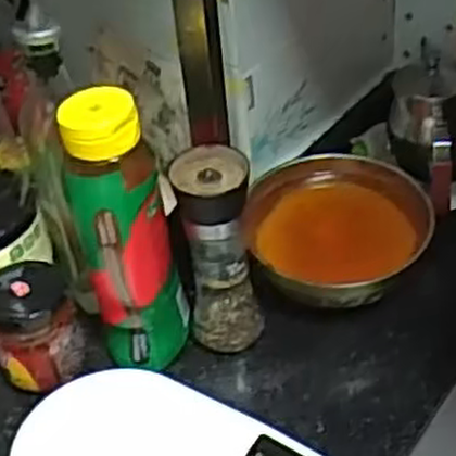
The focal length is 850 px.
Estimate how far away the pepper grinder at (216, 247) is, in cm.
68.5
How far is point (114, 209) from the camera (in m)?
0.61
